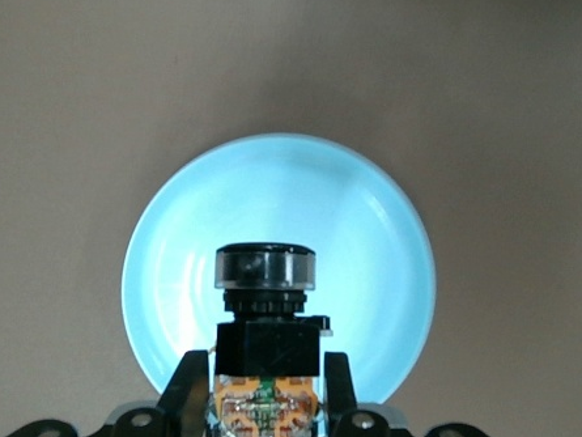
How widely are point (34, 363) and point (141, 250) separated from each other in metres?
0.101

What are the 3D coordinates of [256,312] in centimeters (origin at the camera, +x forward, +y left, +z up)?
(14.5, 1.0, -2.7)

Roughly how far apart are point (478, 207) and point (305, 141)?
0.123 metres

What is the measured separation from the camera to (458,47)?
12.58 inches

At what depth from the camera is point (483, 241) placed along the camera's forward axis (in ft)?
1.086

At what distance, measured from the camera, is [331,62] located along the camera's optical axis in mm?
315

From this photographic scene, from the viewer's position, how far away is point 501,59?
12.68 inches

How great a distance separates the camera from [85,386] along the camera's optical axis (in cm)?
32.1

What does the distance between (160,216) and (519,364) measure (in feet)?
0.835

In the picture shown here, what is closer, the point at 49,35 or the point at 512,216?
the point at 49,35

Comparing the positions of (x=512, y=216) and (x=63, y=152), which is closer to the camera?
(x=63, y=152)

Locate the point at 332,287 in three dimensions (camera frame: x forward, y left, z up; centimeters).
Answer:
(32.0, -2.6, -4.3)

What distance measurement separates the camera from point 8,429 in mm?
319

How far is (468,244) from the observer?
1.084 ft

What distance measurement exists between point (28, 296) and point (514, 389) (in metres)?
0.321

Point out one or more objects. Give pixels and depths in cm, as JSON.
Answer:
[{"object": "blue plate", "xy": [396, 227], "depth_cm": 31.5}, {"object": "orange switch", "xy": [263, 347], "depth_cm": 14.2}]

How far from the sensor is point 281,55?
312 mm
